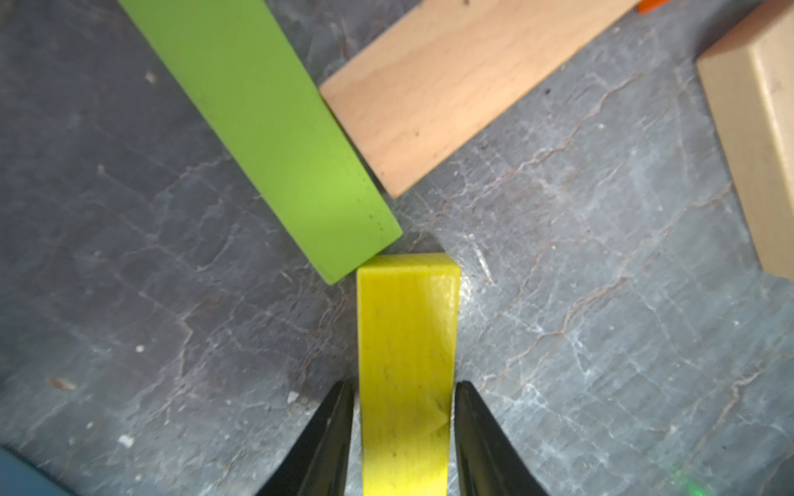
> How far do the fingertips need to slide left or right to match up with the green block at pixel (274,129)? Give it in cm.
Should be 2.9 cm to the left.
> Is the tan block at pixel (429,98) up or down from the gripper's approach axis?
The gripper should go up.
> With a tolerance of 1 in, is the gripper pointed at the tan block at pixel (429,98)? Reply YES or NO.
NO.
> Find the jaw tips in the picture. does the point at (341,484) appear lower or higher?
The point at (341,484) is lower in the picture.
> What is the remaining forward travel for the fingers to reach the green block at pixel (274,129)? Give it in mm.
6 mm ahead.
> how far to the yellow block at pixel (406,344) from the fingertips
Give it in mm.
I'd put it at 28 mm.
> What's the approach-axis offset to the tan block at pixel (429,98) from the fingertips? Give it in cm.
Around 1.2 cm forward.
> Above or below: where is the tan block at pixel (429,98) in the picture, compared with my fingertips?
In the picture, the tan block at pixel (429,98) is above the fingertips.
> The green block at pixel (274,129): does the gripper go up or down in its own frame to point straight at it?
It's up in the gripper's frame.
